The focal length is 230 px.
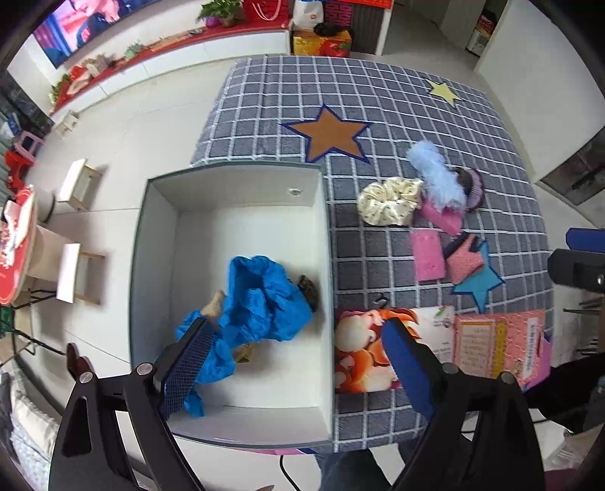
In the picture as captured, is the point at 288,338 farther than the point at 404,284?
No

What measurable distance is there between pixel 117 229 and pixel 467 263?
1318mm

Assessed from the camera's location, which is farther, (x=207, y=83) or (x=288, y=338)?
(x=207, y=83)

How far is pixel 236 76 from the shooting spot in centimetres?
38.7

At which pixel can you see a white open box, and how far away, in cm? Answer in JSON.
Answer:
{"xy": [242, 188], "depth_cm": 27.2}

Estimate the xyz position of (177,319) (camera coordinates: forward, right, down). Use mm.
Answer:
(275, -159, 82)

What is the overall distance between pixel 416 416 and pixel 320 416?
145mm

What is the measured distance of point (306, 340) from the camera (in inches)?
10.76

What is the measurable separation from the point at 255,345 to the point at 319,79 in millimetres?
510

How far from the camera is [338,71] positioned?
1.286ft

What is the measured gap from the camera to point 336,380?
0.678ft

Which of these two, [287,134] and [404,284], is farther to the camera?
[287,134]

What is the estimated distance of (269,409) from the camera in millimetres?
248

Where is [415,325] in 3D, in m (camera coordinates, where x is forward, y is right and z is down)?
(0.217, 0.126, 0.072)

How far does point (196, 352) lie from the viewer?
90 mm

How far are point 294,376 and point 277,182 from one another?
23.6 centimetres

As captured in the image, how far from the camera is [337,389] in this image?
206 millimetres

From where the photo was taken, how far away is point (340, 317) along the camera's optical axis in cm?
22.5
